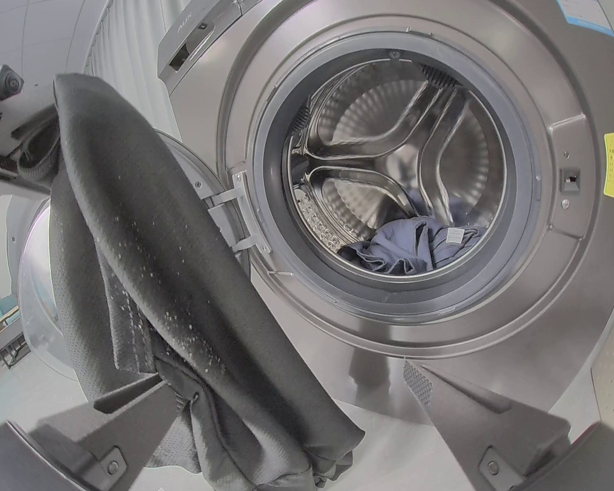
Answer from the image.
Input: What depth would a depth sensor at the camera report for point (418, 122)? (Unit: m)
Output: About 0.377 m.
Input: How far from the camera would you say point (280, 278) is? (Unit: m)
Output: About 0.360 m.
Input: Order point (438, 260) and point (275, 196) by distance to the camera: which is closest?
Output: Point (275, 196).
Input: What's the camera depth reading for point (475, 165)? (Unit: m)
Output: About 0.367 m.
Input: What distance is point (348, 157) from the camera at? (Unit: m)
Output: About 0.495 m.
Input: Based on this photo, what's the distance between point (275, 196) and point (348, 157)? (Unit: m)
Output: About 0.278 m.
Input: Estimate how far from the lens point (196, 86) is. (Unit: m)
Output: About 0.261 m.
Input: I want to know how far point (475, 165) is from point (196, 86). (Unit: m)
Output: About 0.534 m.
